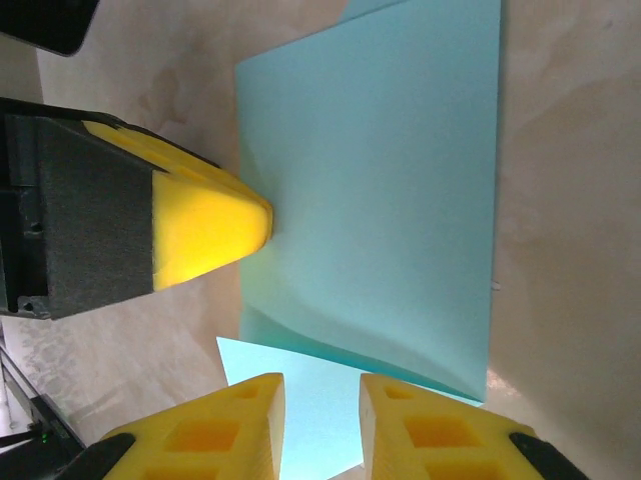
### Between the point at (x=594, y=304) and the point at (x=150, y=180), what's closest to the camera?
the point at (x=594, y=304)

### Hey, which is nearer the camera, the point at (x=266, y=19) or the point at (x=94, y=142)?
the point at (x=94, y=142)

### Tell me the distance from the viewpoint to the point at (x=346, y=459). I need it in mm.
about 140 mm

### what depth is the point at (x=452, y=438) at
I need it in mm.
about 71 mm

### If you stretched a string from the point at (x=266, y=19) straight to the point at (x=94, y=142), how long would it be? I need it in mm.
about 71 mm

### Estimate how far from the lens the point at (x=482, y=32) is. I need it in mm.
about 90 mm

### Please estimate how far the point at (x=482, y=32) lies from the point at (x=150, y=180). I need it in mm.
about 92 mm

